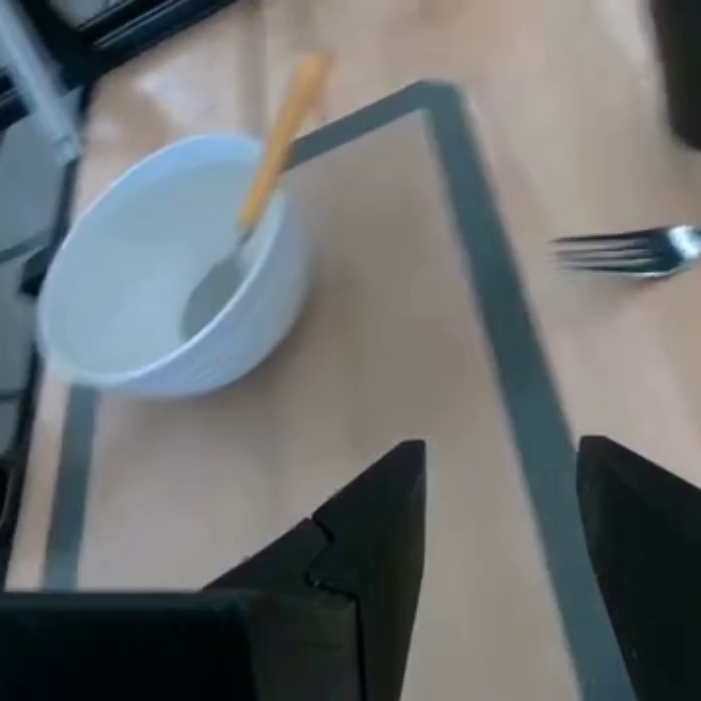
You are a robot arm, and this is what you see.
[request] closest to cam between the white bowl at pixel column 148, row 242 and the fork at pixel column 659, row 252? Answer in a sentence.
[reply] Looking at the white bowl at pixel column 148, row 242 and the fork at pixel column 659, row 252, the camera sits closer to the fork.
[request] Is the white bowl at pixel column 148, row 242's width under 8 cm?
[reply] No
